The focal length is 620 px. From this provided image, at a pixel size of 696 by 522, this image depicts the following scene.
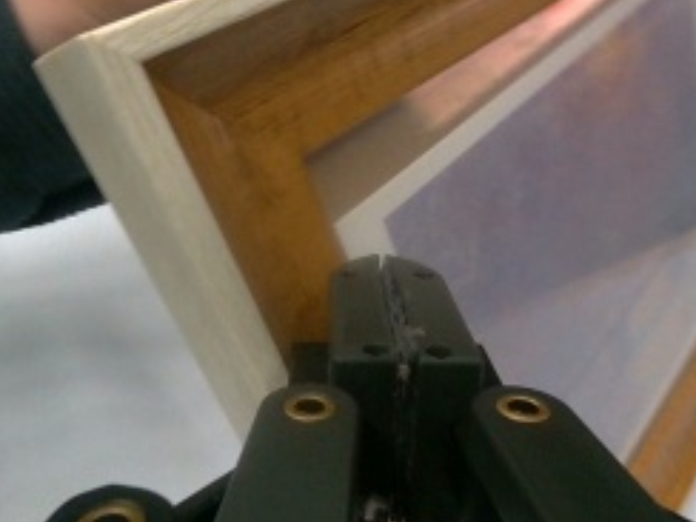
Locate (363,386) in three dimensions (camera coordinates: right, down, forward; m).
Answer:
(0.002, 0.016, 0.078)

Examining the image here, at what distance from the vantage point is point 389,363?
7.8 centimetres

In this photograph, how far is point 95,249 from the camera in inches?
13.94

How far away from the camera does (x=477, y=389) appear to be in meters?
0.078

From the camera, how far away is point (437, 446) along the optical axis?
79mm

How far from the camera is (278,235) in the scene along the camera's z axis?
0.354 feet

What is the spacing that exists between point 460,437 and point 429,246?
0.284ft

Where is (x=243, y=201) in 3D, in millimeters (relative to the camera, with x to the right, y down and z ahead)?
(-17, -10, 101)

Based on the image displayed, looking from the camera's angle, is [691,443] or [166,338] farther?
[166,338]

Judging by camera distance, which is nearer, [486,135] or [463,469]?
[463,469]

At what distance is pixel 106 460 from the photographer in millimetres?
246

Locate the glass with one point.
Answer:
(571,226)

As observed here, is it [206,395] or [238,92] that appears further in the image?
[206,395]

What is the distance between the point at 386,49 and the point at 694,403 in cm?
19.8

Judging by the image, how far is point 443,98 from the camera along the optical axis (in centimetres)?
16.1

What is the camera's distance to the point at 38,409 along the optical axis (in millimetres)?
267

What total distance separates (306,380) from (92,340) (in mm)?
242
